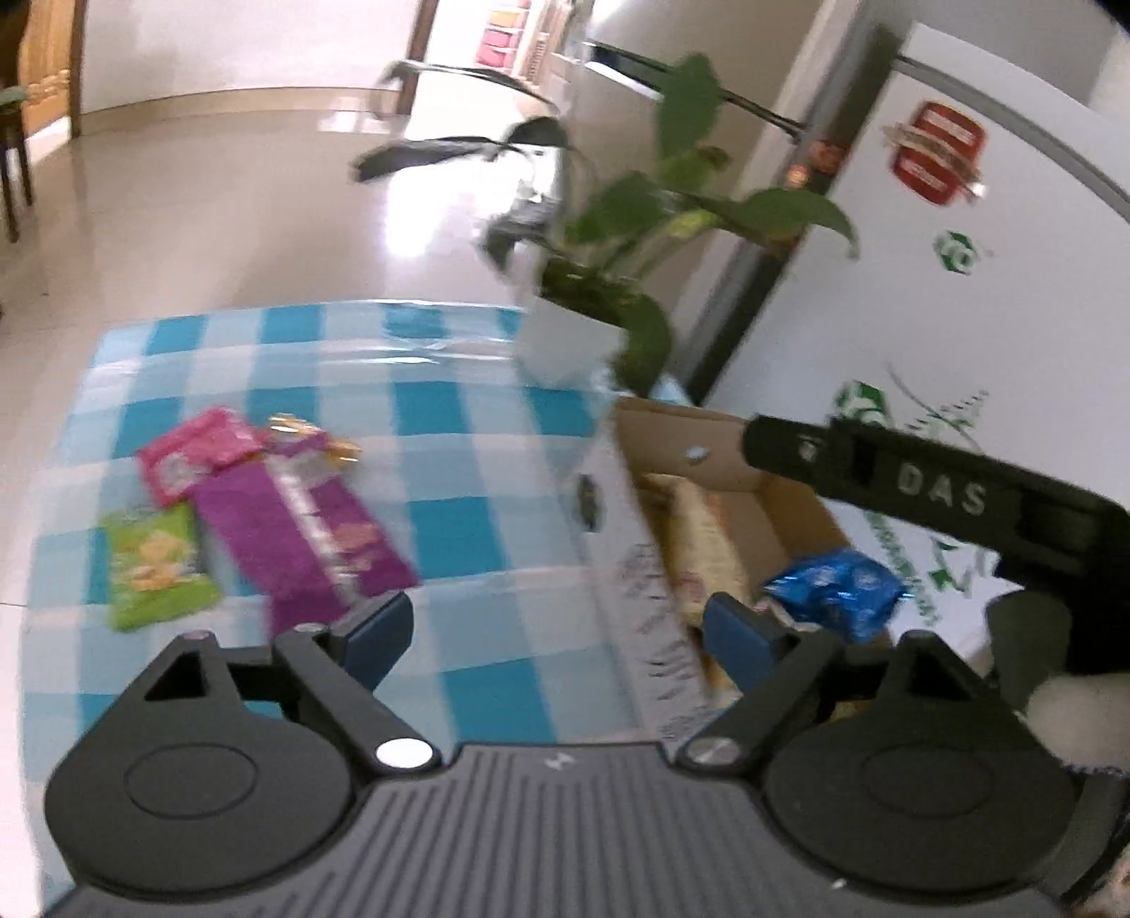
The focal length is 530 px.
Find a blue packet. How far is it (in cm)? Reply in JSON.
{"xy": [841, 591], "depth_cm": 30.2}
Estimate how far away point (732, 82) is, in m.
0.406
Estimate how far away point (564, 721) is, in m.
0.268
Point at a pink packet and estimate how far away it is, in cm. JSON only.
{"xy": [217, 438], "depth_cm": 28.6}
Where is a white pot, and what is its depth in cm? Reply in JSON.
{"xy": [558, 345], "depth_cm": 40.8}
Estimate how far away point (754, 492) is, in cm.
44.7
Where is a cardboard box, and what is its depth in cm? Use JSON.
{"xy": [778, 524], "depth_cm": 42.3}
